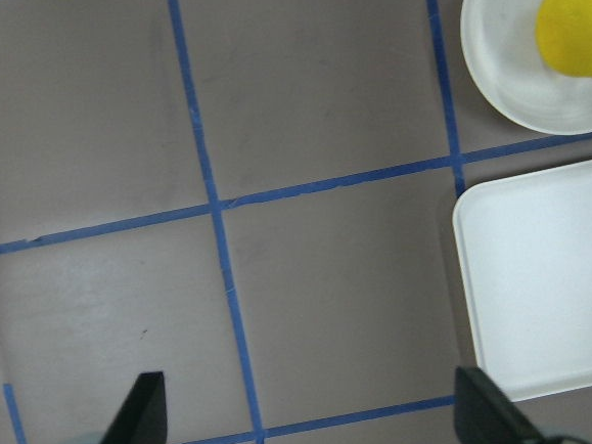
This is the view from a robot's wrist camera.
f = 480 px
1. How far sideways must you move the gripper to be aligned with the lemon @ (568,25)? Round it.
Right 23 cm
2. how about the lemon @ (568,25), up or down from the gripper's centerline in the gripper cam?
Up
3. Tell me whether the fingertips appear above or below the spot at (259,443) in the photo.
Above
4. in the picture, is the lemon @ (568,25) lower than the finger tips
No
